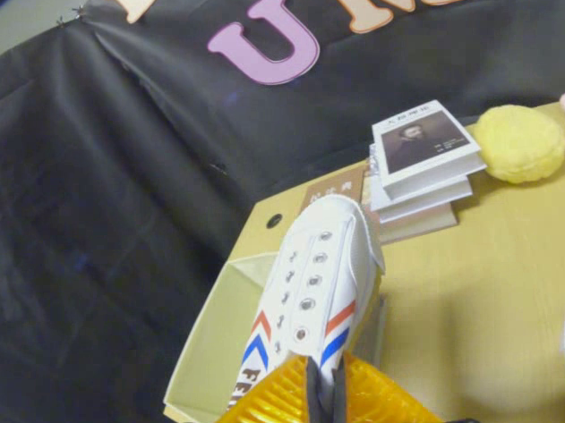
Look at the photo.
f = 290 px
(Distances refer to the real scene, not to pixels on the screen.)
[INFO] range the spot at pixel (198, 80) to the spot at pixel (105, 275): 77.3 centimeters
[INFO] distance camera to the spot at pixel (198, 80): 89.4 centimeters
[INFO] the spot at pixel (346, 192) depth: 62.8 centimeters
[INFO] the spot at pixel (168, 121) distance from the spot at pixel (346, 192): 76.3 centimeters
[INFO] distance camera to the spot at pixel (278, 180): 111.2 centimeters
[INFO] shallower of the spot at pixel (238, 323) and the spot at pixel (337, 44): the spot at pixel (238, 323)
